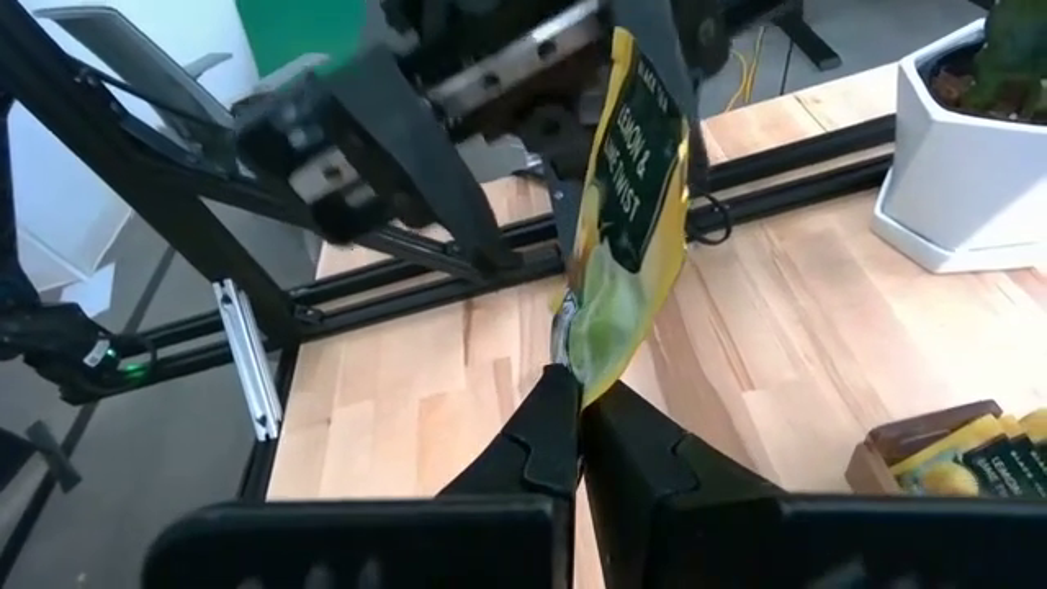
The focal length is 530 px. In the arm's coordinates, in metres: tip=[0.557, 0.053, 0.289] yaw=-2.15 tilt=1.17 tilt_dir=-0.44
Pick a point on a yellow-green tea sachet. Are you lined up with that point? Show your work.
Yellow-green tea sachet: pixel (625, 197)
Going straight down, the gripper lands at: (582, 385)
Gap right in the image ≈ 0.016 m
Gap up in the image ≈ 0.015 m
Image right, in the arm's axes = (cos(yaw), sin(yaw)) = (cos(-2.15), sin(-2.15)) = (-0.547, -0.837)
Image up, in the arm's axes = (-sin(yaw), cos(yaw)) = (0.837, -0.547)
Move = gap right × image right + gap up × image up = 0.016 × (-0.547, -0.837) + 0.015 × (0.837, -0.547) = (0.004, -0.022) m
New position = tip + move = (0.557, 0.053) + (0.004, -0.022) = (0.561, 0.031) m
Distance to move = √(0.004² + (-0.022)²) = 0.022 m
Lined up (within 0.02 m)? 0.022 ≥ 0.02, so no
